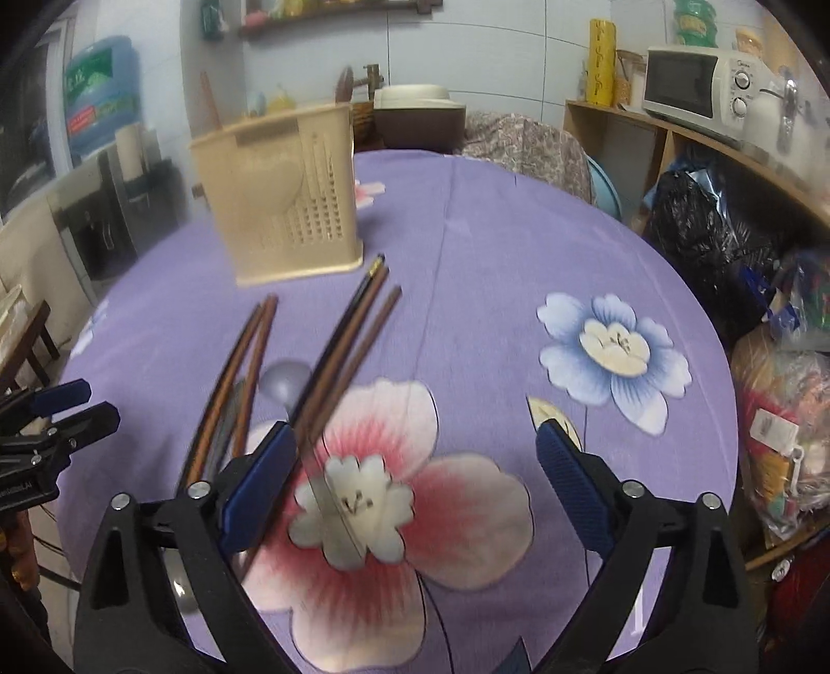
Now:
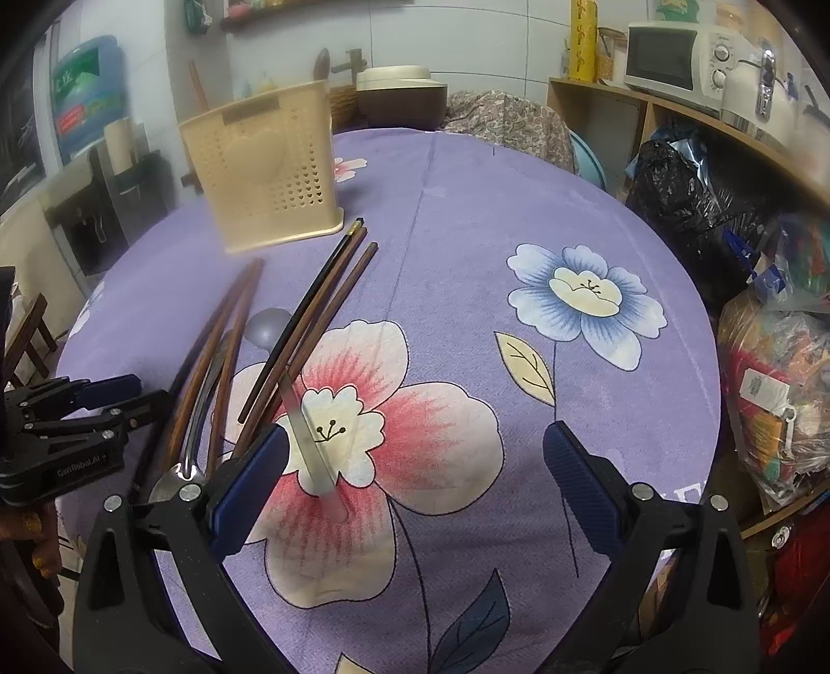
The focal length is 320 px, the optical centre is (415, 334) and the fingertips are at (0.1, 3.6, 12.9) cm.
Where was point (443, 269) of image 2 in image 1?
[471, 321]
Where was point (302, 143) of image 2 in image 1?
[321, 172]
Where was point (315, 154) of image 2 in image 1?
[336, 185]
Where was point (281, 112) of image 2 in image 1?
[300, 136]
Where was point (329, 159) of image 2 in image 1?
[350, 190]
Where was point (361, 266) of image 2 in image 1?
[384, 314]
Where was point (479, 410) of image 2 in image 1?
[510, 485]
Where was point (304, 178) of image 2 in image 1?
[323, 210]
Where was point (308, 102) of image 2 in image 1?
[330, 127]
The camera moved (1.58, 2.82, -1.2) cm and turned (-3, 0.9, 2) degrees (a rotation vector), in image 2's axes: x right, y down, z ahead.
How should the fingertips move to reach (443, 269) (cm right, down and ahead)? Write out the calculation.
Match in image 1: (471, 321)
Lens distortion: small
Corrected for the turn = (471, 321) rotated by (3, -0.9, -2) degrees = (465, 302)
Parallax in y = 302 - 269 = 33 px
Pixels from centre = 302 - 334 = -32 px
Depth = (focal length · move down - pixels from centre · move ahead) / parallax = (320 · 2.82 - (-32) · (-1.2)) / 33 = (902.4 - 38.4) / 33 = 864 / 33 = 26.2 cm
Right of the camera = (x - centre x) · depth / focal length = (443 - 415) · 26.2 / 320 = 2.3 cm
Down from the camera = (y - centre y) · depth / focal length = (269 - 334) · 26.2 / 320 = -5.3 cm
Offset = (right, down, depth) - fingertips = (2.3, -5.3, 26.2) - (0.1, 3.6, 12.9) = (2.2, -8.9, 13.3) cm
Between the fingers? no
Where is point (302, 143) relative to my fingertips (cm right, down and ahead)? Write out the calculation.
Match in image 1: (321, 172)
Lens distortion: too large to triangulate
Depth by eye ≈ 22.9 cm
Right of the camera ≈ -9.9 cm
Down from the camera ≈ -16.6 cm
Offset = (right, down, depth) - fingertips = (-9.9, -16.6, 22.9) - (0.1, 3.6, 12.9) = (-10.0, -20.2, 10.0) cm
Between the fingers? no
